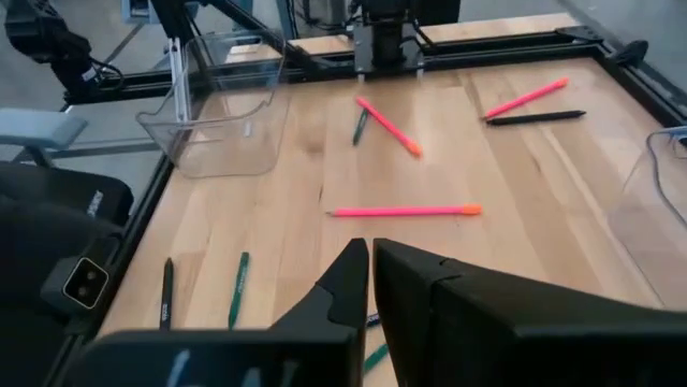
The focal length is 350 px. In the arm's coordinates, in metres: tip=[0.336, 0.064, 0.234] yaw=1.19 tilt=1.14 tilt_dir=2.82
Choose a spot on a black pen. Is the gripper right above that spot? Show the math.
Black pen: at (167, 280)
Spot straight below the gripper: below the picture
Error right in the picture ≈ -0.242 m
Error up in the picture ≈ 0.143 m
Picture right, in the arm's axes = (cos(yaw), sin(yaw)) = (cos(1.19), sin(1.19)) = (0.372, 0.928)
Picture up, in the arm's axes = (-sin(yaw), cos(yaw)) = (-0.928, 0.372)
Move = error right × picture right + error up × picture up = -0.242 × (0.372, 0.928) + 0.143 × (-0.928, 0.372) = (-0.223, -0.171) m
Target = tip + move = (0.336, 0.064) + (-0.223, -0.171) = (0.113, -0.107) m
Distance to move = √((-0.223)² + (-0.171)²) = 0.281 m
Lined up (within 0.02 m)? 0.281 ≥ 0.02, so no
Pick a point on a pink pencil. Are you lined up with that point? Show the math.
Pink pencil: at (470, 209)
Spot straight below the gripper: below the picture
Error right in the picture ≈ 0.115 m
Error up in the picture ≈ 0.219 m
Picture right, in the arm's axes = (cos(yaw), sin(yaw)) = (cos(1.19), sin(1.19)) = (0.372, 0.928)
Picture up, in the arm's axes = (-sin(yaw), cos(yaw)) = (-0.928, 0.372)
Move = error right × picture right + error up × picture up = 0.115 × (0.372, 0.928) + 0.219 × (-0.928, 0.372) = (-0.160, 0.188) m
Target = tip + move = (0.336, 0.064) + (-0.160, 0.188) = (0.176, 0.252) m
Distance to move = √((-0.160)² + 0.188²) = 0.247 m
Lined up (within 0.02 m)? 0.247 ≥ 0.02, so no
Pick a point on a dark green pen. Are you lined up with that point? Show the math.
Dark green pen: at (242, 273)
Spot straight below the gripper: below the picture
Error right in the picture ≈ -0.155 m
Error up in the picture ≈ 0.148 m
Picture right, in the arm's axes = (cos(yaw), sin(yaw)) = (cos(1.19), sin(1.19)) = (0.372, 0.928)
Picture up, in the arm's axes = (-sin(yaw), cos(yaw)) = (-0.928, 0.372)
Move = error right × picture right + error up × picture up = -0.155 × (0.372, 0.928) + 0.148 × (-0.928, 0.372) = (-0.195, -0.089) m
Target = tip + move = (0.336, 0.064) + (-0.195, -0.089) = (0.141, -0.025) m
Distance to move = √((-0.195)² + (-0.089)²) = 0.214 m
Lined up (within 0.02 m)? 0.214 ≥ 0.02, so no
